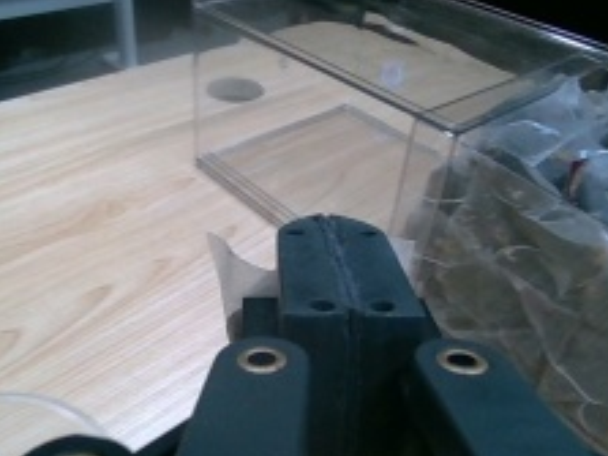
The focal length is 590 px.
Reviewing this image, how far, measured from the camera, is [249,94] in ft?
1.080

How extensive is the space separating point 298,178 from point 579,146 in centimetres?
13.9

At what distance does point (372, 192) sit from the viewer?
0.942 ft

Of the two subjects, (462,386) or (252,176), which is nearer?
(462,386)

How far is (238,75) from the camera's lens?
0.330m

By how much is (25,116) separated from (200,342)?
0.854 feet

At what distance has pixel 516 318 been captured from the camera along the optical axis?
261mm

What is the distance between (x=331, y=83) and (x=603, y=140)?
137 mm

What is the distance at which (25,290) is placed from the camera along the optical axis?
29.3cm

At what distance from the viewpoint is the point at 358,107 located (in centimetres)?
27.3

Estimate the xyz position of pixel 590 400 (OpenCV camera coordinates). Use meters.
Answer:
(0.116, 0.070, 0.247)

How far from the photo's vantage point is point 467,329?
0.285 metres

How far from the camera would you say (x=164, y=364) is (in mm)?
268

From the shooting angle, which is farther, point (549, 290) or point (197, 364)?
point (197, 364)

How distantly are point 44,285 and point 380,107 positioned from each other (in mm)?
190

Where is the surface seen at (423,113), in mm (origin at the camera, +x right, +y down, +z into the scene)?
(49, -47, 248)

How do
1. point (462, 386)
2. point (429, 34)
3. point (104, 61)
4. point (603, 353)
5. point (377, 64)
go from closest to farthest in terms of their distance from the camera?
point (462, 386) < point (603, 353) < point (429, 34) < point (377, 64) < point (104, 61)
